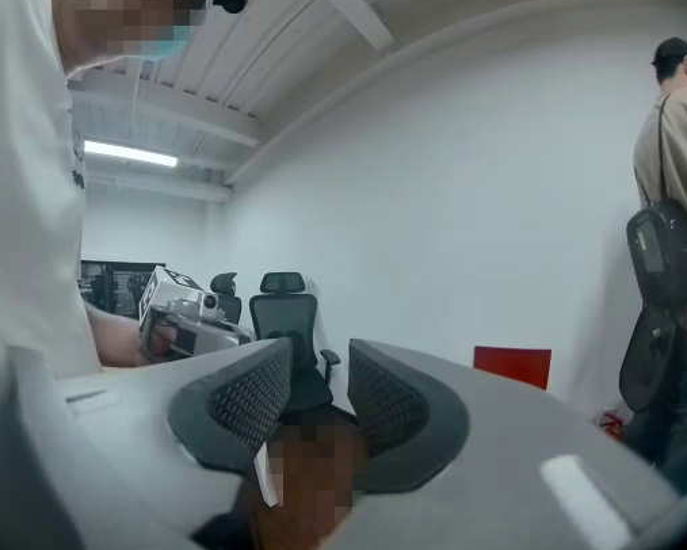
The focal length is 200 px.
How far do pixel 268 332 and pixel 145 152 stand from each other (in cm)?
179.8

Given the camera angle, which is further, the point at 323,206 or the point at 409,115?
the point at 323,206

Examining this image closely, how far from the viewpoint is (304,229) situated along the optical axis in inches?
52.09

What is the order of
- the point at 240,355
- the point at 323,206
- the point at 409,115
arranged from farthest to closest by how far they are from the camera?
the point at 323,206 > the point at 409,115 > the point at 240,355

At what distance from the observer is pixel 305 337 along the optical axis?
4.009 ft

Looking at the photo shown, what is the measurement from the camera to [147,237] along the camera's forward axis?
5.320 ft

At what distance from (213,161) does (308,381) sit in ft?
7.343

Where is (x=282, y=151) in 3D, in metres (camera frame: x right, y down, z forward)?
(-0.490, -1.007, 1.435)

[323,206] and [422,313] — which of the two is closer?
[422,313]

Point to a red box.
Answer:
(512, 366)

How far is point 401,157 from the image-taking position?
0.910 metres

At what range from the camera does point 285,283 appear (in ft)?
3.972

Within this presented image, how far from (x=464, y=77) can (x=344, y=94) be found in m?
0.721

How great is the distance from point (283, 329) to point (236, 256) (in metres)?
1.127

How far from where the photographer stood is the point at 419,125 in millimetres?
834

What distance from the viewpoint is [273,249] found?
1527mm

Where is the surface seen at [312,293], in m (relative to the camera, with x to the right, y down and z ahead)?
(-0.197, 0.119, 1.300)

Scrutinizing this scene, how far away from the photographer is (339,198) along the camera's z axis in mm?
1144
